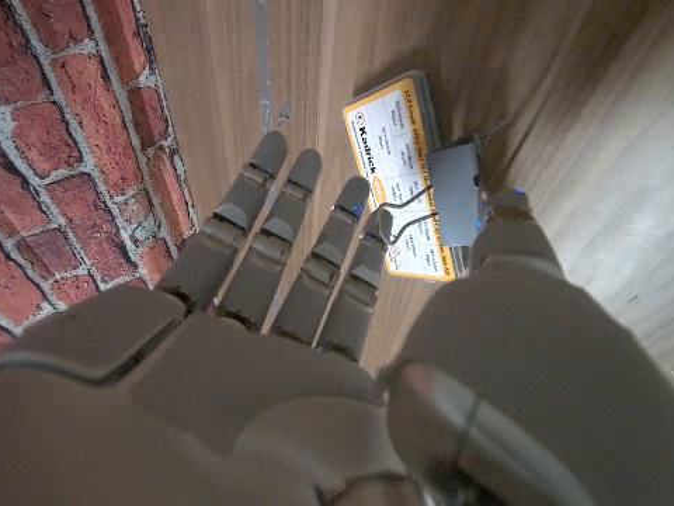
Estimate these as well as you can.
<question>Of the yellow-and-white package located at 396,177 and the point at 239,144, which lies nearer to the camera? Tell me briefly.</question>
<answer>The yellow-and-white package located at 396,177 is closer.</answer>
<question>Of the point at 150,243 and the point at 106,148, which lies nearer to the camera? Tell me briefly.</question>
<answer>The point at 106,148 is closer.</answer>
<question>Of the point at 403,298 and the point at 13,321, which lies nearer to the camera? Tell me briefly.</question>
<answer>The point at 403,298 is closer.</answer>
<question>Of the point at 103,184 and the point at 87,23, which lies nearer to the camera? Tell me briefly.</question>
<answer>The point at 87,23 is closer.</answer>
<question>Estimate how far the yellow-and-white package located at 396,177 lies from the point at 103,184 in the physical scene. Tell me briefly.</question>
<answer>I'd say 45.5 centimeters.</answer>
<question>How much is the distance from the point at 403,298 to the point at 13,321? Tell me briefly.</question>
<answer>About 59.3 centimeters, straight-line.</answer>
